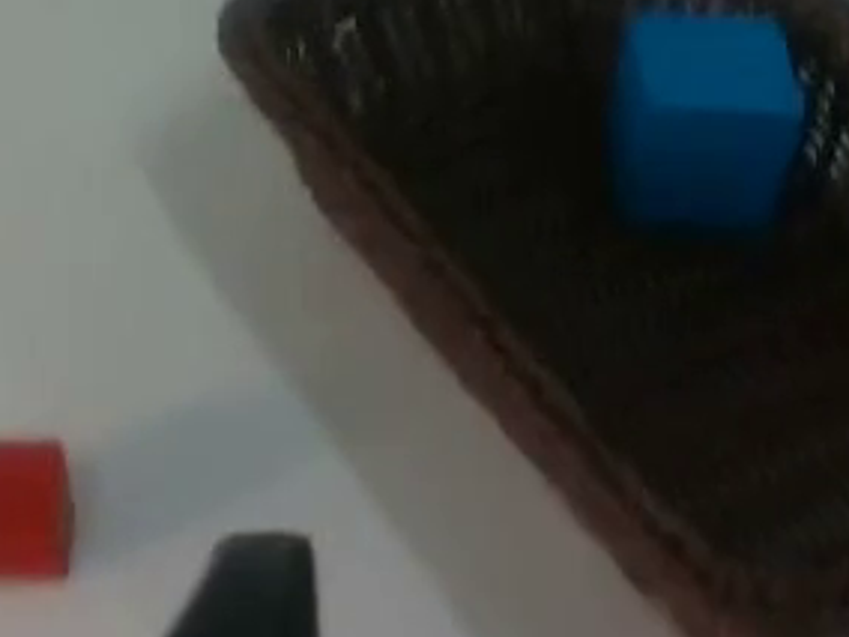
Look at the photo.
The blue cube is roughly 0.06 m across.
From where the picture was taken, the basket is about 0.50 m away.
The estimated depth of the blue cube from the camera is 0.56 m.
